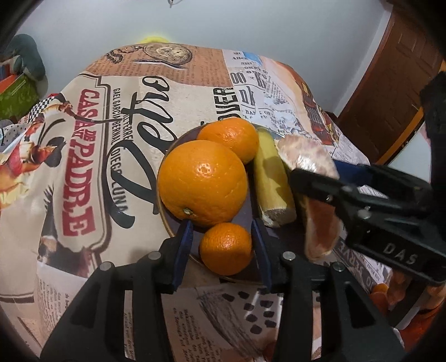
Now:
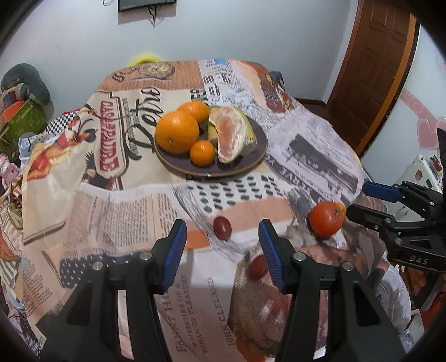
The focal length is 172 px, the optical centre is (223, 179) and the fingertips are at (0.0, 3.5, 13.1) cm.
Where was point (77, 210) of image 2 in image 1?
[43, 316]
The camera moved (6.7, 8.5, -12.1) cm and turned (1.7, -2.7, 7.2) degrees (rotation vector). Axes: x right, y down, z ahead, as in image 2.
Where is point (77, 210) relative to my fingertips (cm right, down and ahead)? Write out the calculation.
In image 1: (43, 316)
Lens distortion: too large to triangulate
Depth by eye ≈ 16.4 cm
Right of the camera ≈ -19.4 cm
Down from the camera ≈ 4.1 cm
Offset = (right, down, depth) - fingertips = (-19.4, 4.1, 16.4) - (0.0, 3.5, 13.1) = (-19.4, 0.6, 3.3) cm
Between the fingers? no
